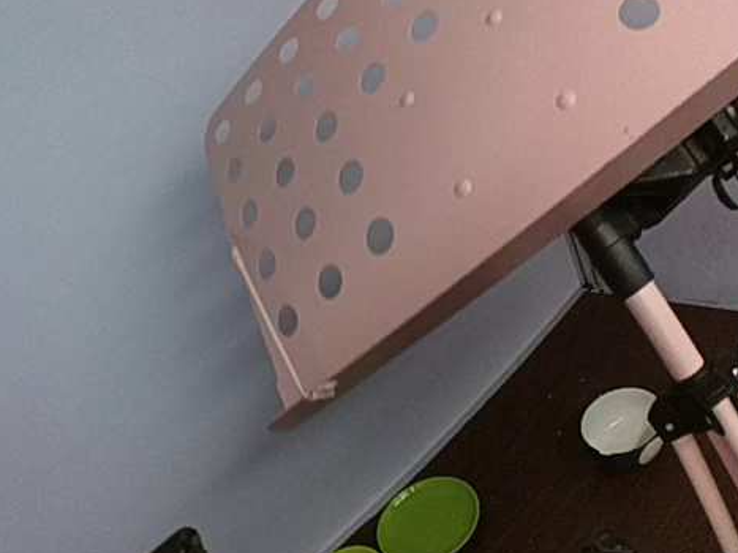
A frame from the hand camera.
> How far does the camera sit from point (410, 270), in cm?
25.0 centimeters
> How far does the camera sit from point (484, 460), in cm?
74.3 centimeters
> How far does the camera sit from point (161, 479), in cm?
61.4 centimeters
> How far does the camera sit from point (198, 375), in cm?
63.8 centimeters
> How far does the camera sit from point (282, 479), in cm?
70.1 centimeters
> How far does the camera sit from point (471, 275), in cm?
23.0 centimeters
